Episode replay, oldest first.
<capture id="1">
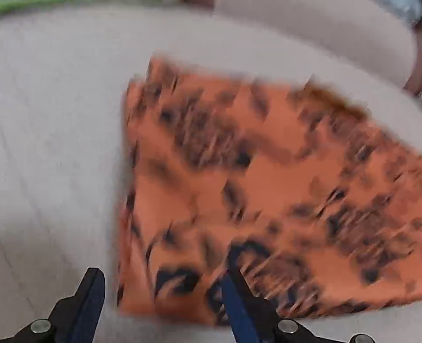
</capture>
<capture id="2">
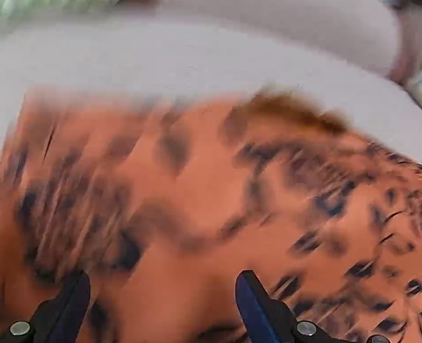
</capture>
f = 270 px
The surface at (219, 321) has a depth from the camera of 11.7 cm.
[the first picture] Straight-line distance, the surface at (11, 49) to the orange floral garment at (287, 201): 39.5 cm.
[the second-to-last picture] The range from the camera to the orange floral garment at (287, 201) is 19.9 cm.
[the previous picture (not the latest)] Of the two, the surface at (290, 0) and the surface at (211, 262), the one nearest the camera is the surface at (211, 262).
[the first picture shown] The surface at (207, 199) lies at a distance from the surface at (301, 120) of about 14.7 cm.
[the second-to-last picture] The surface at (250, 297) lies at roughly 9.2 cm from the camera.
